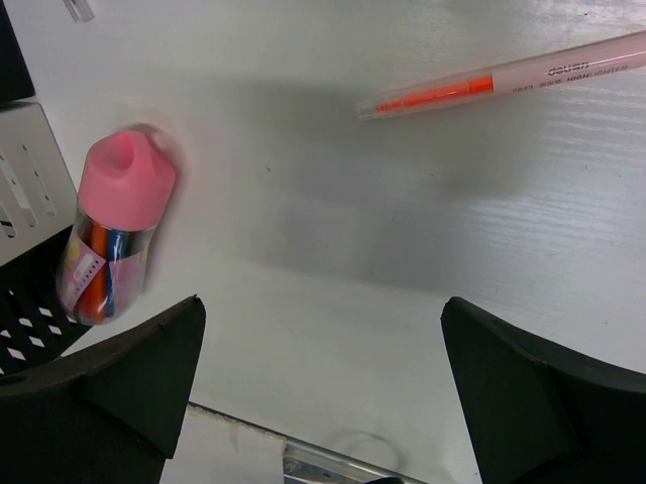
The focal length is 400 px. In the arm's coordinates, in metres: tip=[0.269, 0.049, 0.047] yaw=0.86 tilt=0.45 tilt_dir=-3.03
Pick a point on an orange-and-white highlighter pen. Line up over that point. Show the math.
Orange-and-white highlighter pen: at (618, 54)
Where the gripper would land: (365, 226)
Error right in the picture: about 0.083 m
Error up in the picture: about 0.082 m
Picture right, in the arm's axes = (cos(yaw), sin(yaw)) = (cos(0.86), sin(0.86)) = (0.652, 0.758)
Picture up, in the arm's axes = (-sin(yaw), cos(yaw)) = (-0.758, 0.652)
Move = error right * picture right + error up * picture up = 0.083 * (0.652, 0.758) + 0.082 * (-0.758, 0.652) = (-0.008, 0.116) m
New position = tip + move = (0.269, 0.049) + (-0.008, 0.116) = (0.261, 0.165) m
Distance to move = sqrt((-0.008)^2 + 0.116^2) = 0.116 m
Already lined up (within 0.02 m)? 0.116 >= 0.02, so no
